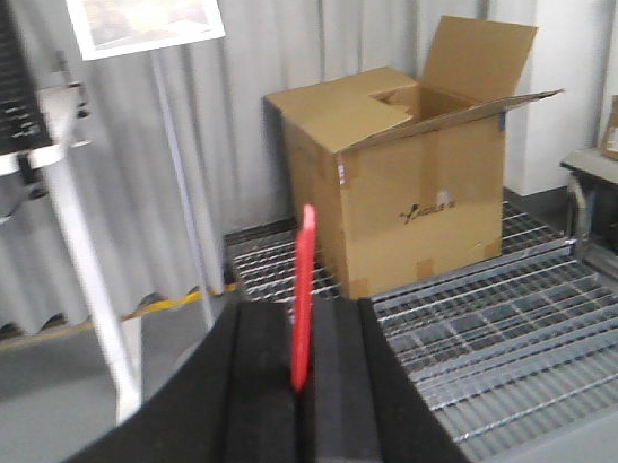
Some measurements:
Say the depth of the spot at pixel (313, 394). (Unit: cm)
8.6

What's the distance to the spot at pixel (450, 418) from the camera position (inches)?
56.4

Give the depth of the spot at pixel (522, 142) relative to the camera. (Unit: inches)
83.2

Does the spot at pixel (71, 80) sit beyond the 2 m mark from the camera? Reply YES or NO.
NO

